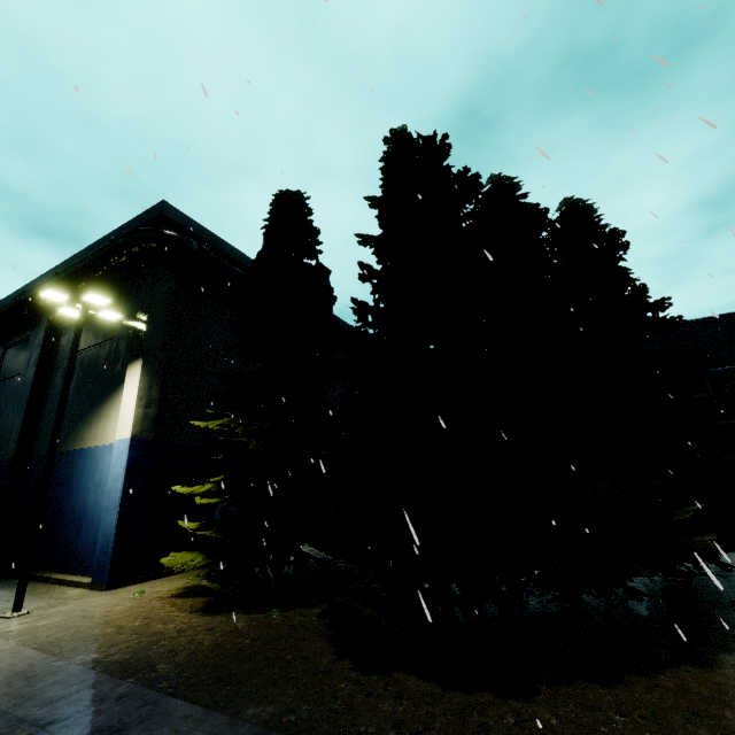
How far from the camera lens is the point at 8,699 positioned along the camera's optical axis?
5625 mm

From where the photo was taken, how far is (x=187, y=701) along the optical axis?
5.66 m

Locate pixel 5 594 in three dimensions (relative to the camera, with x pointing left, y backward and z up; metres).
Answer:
(12.76, -12.95, -7.99)

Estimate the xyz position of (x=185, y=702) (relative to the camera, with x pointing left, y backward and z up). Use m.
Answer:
(2.65, -5.35, -4.87)

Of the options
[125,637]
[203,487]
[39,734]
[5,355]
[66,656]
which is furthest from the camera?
[5,355]

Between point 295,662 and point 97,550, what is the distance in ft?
35.6

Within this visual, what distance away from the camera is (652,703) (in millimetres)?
5109

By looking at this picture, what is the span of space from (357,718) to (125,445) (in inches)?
516

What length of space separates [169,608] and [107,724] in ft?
20.4

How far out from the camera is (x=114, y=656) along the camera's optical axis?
7.38 metres

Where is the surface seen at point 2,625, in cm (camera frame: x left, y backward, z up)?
(959, -966, -678)

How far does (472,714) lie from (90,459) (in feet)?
57.5

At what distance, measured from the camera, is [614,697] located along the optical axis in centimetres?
528

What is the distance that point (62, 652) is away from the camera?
7648 millimetres

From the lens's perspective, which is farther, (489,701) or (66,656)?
(66,656)

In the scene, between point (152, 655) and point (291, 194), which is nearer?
point (152, 655)

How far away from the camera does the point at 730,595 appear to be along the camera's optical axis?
9430 millimetres

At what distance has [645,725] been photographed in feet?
15.3

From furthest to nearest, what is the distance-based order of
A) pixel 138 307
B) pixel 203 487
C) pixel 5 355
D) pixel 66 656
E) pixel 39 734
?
pixel 5 355
pixel 138 307
pixel 203 487
pixel 66 656
pixel 39 734

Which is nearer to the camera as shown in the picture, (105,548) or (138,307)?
(105,548)

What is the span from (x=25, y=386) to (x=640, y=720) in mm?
27388

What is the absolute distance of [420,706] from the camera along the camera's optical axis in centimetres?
526

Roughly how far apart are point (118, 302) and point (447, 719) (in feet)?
69.3
